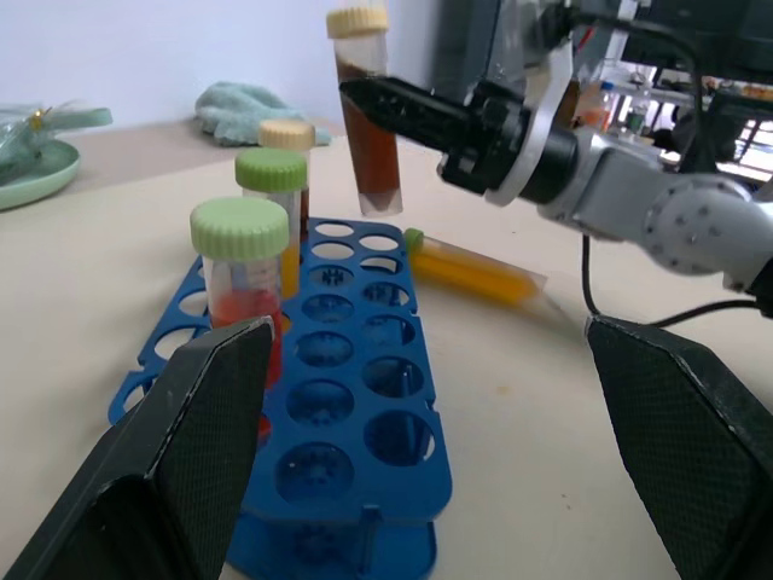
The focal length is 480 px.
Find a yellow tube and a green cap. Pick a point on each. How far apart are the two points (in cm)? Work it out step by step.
Yellow tube: at (439, 262), depth ≈ 36.9 cm
Green cap: at (232, 228), depth ≈ 15.8 cm
Difference across the image ≈ 9.2 cm
Depth difference = 36.9 - 15.8 = 21.1 cm
Straight-line distance = √(difference across the image² + depth difference²) = √(9.2² + 21.1²) = 23.0 cm
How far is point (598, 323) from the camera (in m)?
0.10
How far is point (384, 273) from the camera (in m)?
0.31
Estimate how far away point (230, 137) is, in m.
0.63
